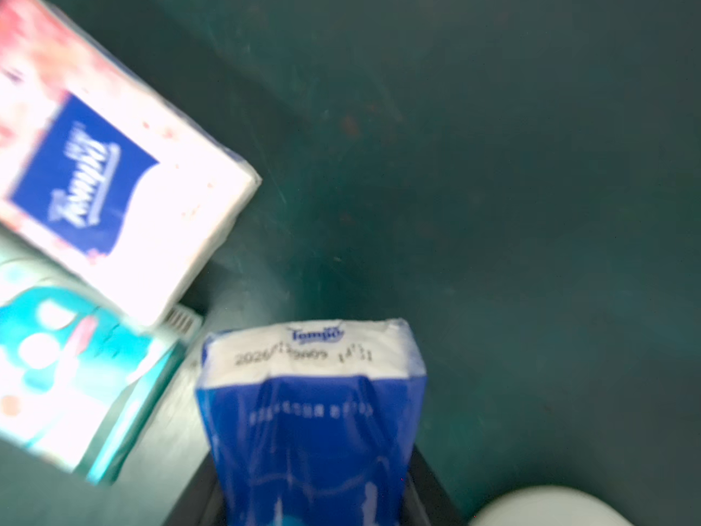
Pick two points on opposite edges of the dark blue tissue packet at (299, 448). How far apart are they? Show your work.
Real size ≈ 3.6 cm
Opposite edges: (210, 448), (413, 448)
Apparent size = 413 - 210 = 203 px
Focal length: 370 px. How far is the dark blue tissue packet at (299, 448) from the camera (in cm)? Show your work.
Depth = focal length * real size / apparent size = 370 * 3.6 / 203 = 6.6 cm
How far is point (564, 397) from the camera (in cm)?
15.1
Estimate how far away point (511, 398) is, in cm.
15.0
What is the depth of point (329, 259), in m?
0.14
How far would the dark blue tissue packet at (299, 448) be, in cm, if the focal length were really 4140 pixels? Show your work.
Depth = focal length * real size / apparent size = 4140 * 3.6 / 203 = 73.4 cm
